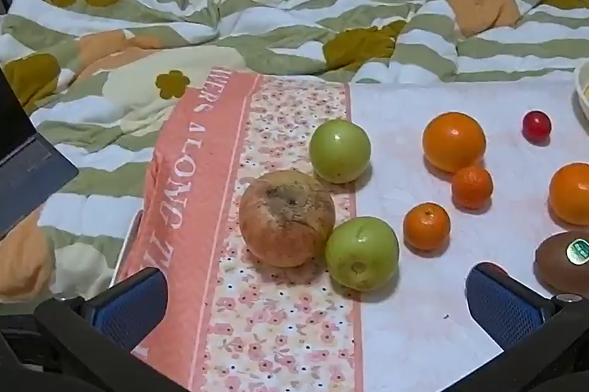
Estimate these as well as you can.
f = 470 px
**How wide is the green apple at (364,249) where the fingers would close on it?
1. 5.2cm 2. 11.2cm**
1.

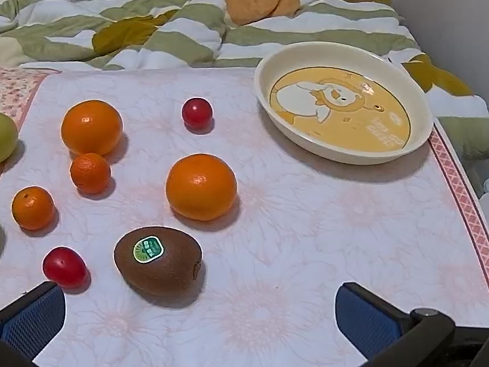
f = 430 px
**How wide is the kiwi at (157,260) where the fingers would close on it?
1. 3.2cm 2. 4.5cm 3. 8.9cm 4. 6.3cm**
4.

